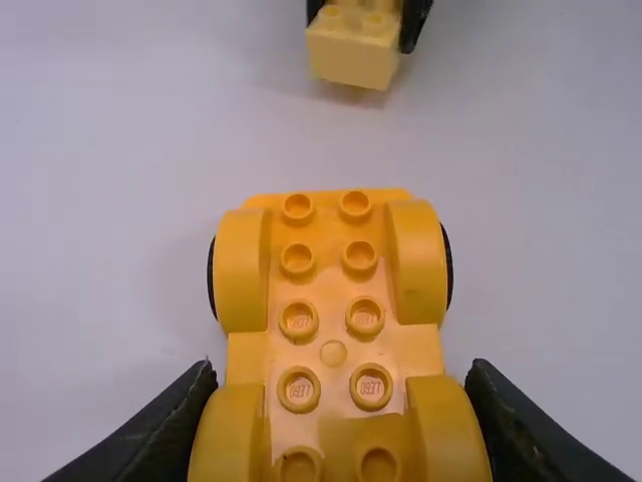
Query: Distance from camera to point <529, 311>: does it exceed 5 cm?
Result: yes
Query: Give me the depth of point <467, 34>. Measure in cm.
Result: 18.5
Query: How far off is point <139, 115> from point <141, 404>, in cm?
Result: 11.7
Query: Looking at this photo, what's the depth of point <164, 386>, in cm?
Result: 11.3
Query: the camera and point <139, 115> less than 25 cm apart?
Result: yes
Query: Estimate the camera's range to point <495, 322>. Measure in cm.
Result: 12.0
